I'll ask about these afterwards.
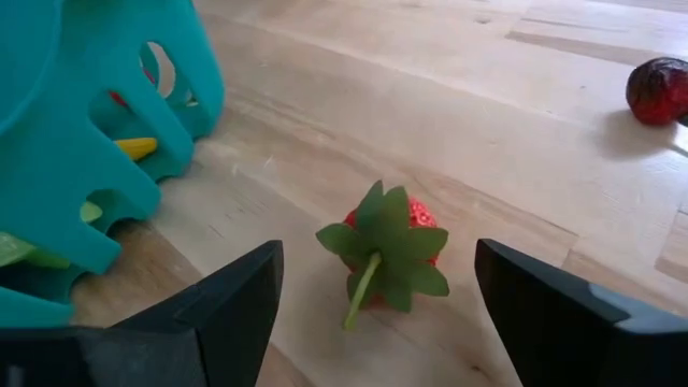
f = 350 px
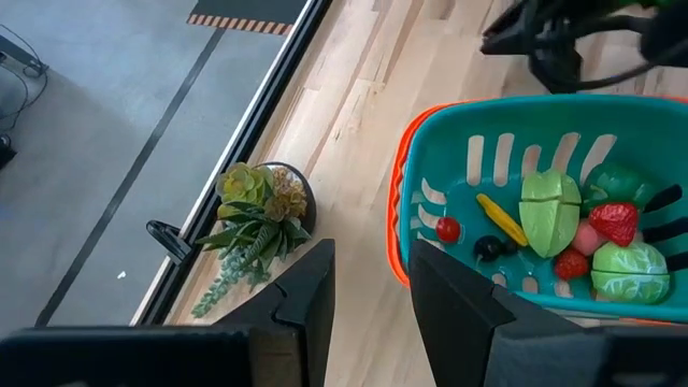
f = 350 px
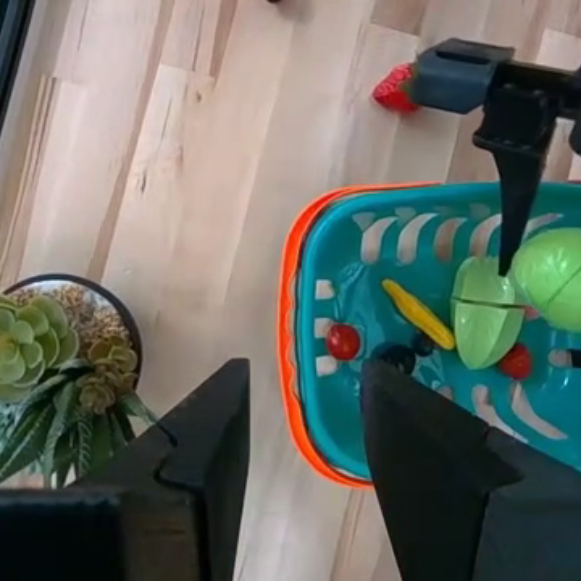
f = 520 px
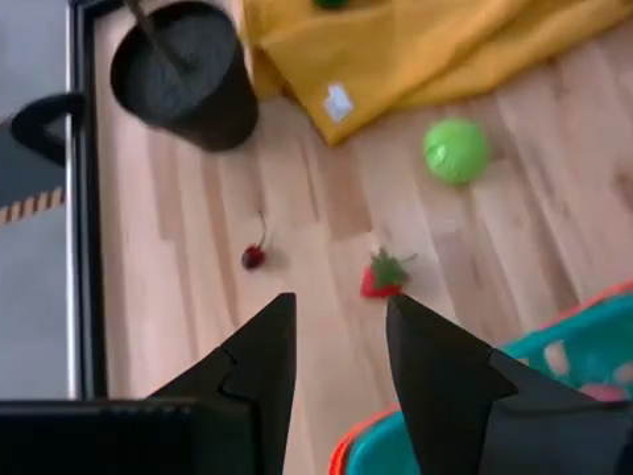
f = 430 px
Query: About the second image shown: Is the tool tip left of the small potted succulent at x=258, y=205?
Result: no
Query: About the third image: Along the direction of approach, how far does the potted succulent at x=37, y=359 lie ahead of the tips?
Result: 16.8 cm
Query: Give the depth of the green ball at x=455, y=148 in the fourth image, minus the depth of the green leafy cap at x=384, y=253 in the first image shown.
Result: 23.5 cm
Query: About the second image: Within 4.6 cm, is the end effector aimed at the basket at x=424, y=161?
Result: no
